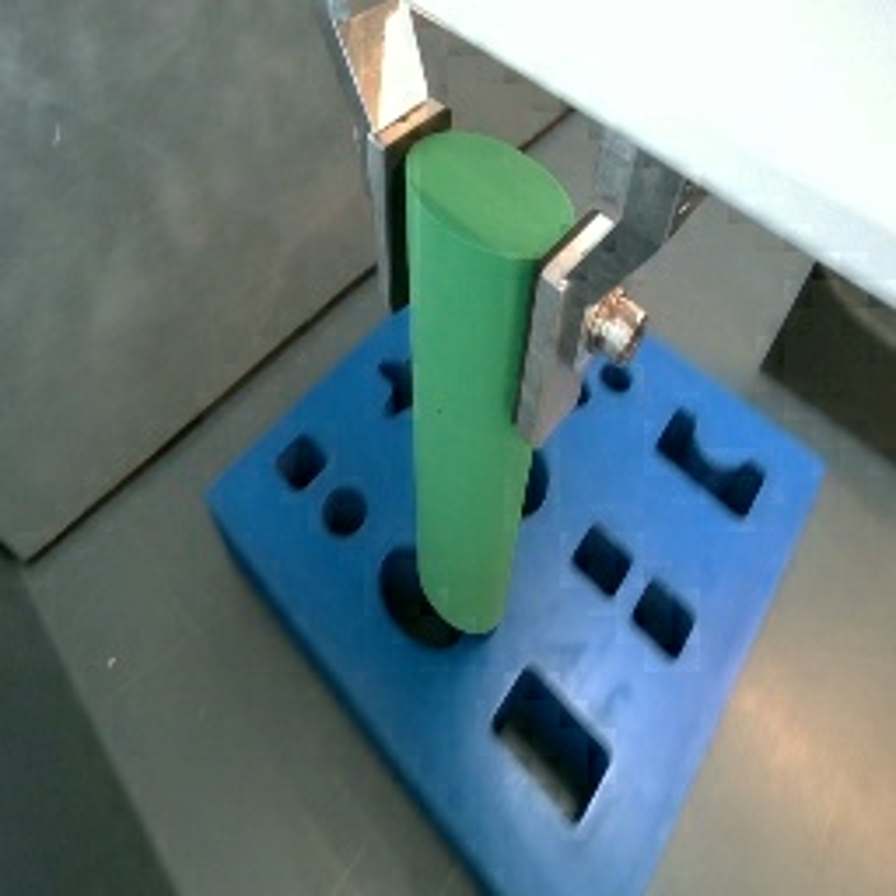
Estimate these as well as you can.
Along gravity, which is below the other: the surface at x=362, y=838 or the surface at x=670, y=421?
The surface at x=362, y=838.
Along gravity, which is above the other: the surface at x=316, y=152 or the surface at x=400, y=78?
The surface at x=400, y=78.
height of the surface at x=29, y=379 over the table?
Roughly 5.3 centimetres.
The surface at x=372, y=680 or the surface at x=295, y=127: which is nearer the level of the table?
The surface at x=372, y=680.
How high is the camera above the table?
Roughly 27.5 centimetres.
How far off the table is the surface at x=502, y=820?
Roughly 4.9 centimetres.
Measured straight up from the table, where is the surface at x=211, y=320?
Roughly 3.2 centimetres.
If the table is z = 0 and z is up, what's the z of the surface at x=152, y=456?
Roughly 0.0 centimetres.
